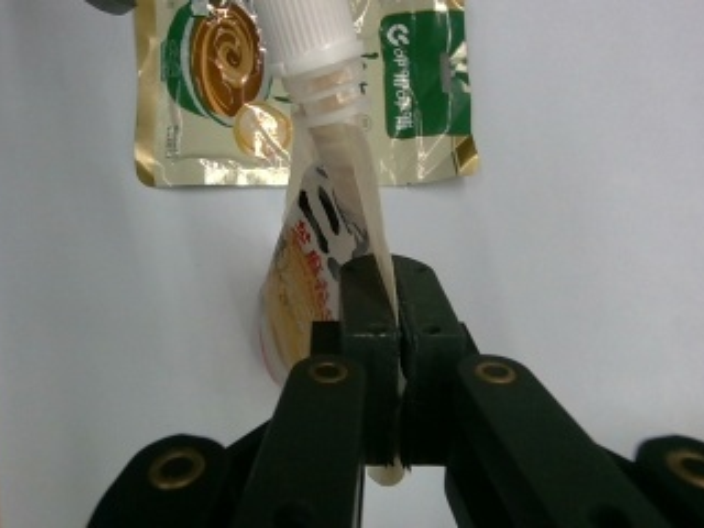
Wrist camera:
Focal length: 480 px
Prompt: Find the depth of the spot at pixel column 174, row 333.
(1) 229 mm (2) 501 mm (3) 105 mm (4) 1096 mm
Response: (1)

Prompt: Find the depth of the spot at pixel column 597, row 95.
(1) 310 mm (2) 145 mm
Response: (1)

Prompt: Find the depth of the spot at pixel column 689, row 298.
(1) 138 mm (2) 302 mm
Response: (2)

